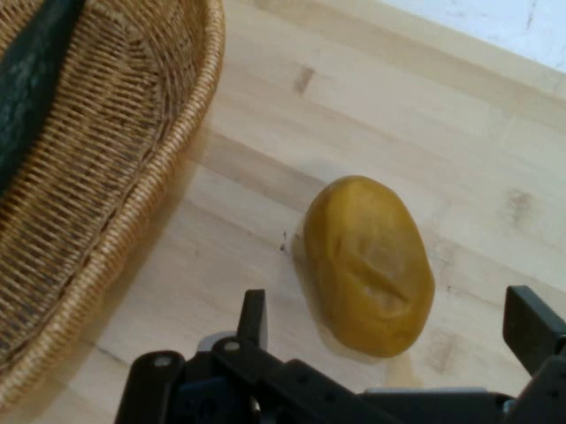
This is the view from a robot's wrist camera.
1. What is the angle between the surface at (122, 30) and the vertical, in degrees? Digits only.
82
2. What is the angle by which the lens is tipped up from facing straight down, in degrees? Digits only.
21
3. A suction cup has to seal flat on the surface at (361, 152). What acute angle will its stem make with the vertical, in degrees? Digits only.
0
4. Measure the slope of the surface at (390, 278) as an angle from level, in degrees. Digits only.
5
